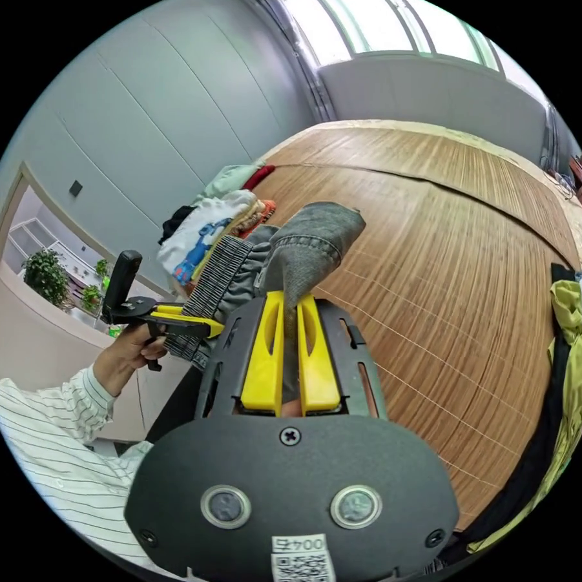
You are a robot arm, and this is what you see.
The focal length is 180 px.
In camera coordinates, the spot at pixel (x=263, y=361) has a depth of 3 in.
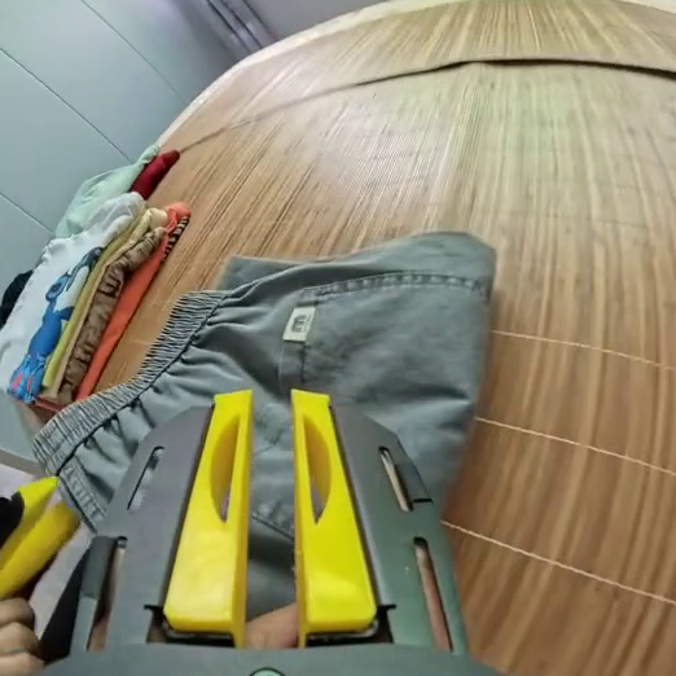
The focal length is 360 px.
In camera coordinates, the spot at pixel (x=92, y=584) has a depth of 2 in.
